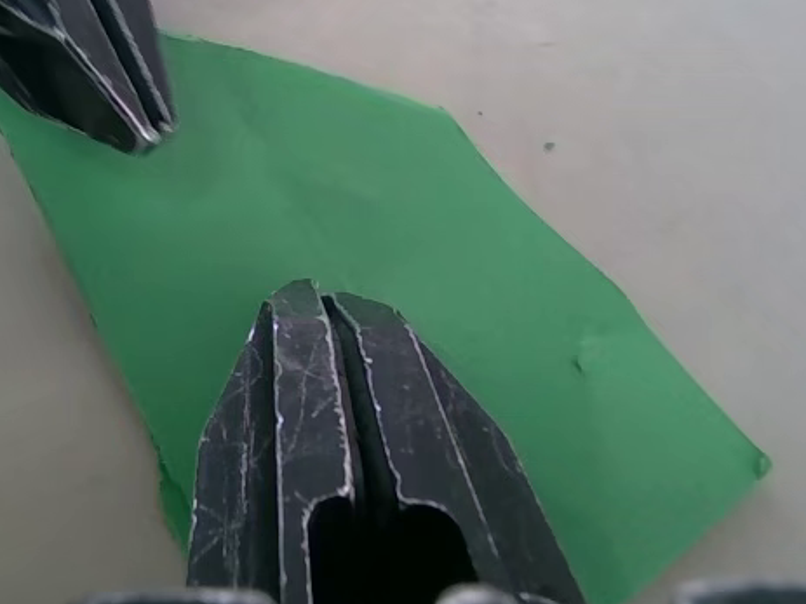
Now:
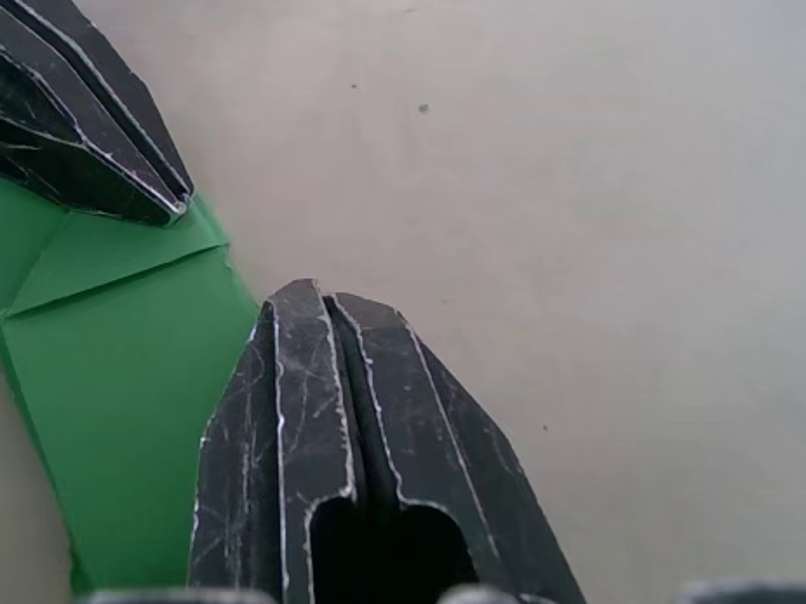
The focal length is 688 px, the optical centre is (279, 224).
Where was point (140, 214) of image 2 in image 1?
moved
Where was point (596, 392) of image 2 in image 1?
[767, 359]
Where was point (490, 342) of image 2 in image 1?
[660, 293]
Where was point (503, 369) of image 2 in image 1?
[673, 321]
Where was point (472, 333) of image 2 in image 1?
[643, 283]
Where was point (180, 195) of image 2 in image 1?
moved
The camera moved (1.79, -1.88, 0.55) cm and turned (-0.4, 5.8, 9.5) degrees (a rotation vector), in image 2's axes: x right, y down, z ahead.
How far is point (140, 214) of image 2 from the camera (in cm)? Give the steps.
Same point in image 1: it moved, so can't triangulate
Depth ≈ 10.8 cm
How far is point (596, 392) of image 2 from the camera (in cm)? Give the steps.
Same point in image 1: (767, 359)
Lens distortion: too large to triangulate
Depth ≈ 11.0 cm
